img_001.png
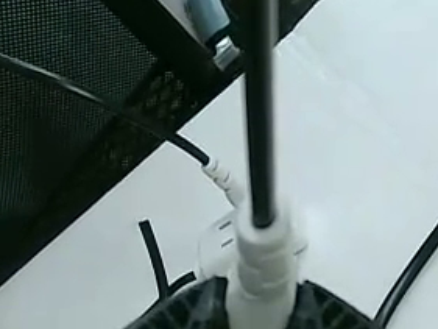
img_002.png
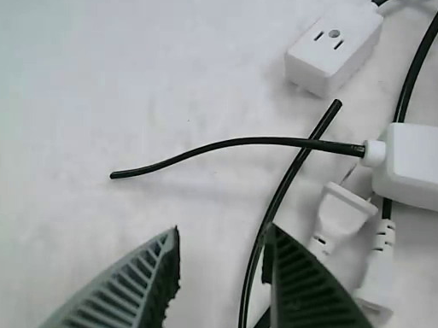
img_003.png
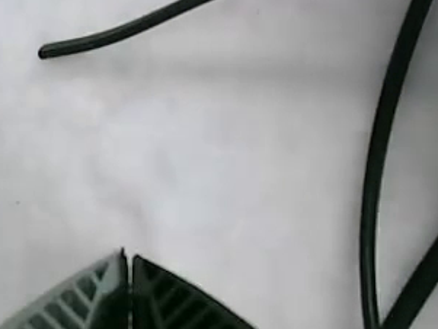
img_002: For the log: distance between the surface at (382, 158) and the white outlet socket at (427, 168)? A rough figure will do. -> 2 centimetres
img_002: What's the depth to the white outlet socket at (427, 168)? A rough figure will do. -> 17 centimetres
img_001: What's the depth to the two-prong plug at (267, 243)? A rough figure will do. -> 12 centimetres
